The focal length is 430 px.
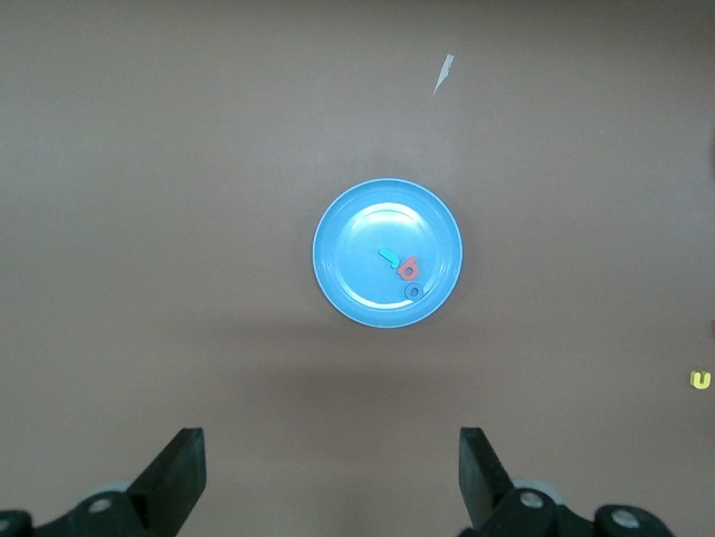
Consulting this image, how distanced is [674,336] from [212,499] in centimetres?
70.0

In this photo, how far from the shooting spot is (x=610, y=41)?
0.571 meters

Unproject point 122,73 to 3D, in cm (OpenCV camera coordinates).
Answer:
(-31.6, -26.5, 56.8)

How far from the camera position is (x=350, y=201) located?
1.882 ft

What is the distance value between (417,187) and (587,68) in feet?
0.920

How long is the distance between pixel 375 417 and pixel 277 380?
148mm

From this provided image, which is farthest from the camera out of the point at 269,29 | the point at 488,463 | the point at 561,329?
the point at 561,329

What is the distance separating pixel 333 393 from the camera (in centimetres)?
60.9

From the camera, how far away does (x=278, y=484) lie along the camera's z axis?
2.036ft

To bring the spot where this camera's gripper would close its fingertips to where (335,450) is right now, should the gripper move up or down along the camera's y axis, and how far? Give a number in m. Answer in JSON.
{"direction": "down", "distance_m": 0.190}

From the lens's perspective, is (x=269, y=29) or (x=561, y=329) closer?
(x=269, y=29)

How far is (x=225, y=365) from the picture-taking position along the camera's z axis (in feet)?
1.984

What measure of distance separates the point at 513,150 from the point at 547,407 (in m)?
0.364

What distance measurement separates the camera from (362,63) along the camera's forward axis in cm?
57.0

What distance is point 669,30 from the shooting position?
1.869 feet

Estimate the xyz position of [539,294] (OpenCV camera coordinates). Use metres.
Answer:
(0.248, 0.030, 0.601)

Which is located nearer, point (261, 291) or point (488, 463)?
point (488, 463)

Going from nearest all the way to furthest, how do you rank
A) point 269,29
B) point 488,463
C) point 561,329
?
point 488,463 < point 269,29 < point 561,329

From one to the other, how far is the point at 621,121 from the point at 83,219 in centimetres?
74.3

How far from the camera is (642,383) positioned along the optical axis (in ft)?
2.013

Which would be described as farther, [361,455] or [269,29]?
[361,455]

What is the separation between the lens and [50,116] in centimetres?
57.2

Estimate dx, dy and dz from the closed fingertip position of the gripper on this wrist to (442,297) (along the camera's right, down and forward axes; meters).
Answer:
(0.120, -0.031, 0.417)

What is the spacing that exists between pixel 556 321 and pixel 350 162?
362 millimetres

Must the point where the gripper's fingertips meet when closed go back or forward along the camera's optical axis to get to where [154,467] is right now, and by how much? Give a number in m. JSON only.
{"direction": "back", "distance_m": 0.042}

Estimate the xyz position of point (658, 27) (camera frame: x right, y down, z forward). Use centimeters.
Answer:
(39.4, -32.5, 56.9)

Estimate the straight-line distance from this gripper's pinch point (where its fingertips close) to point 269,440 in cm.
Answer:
49.7
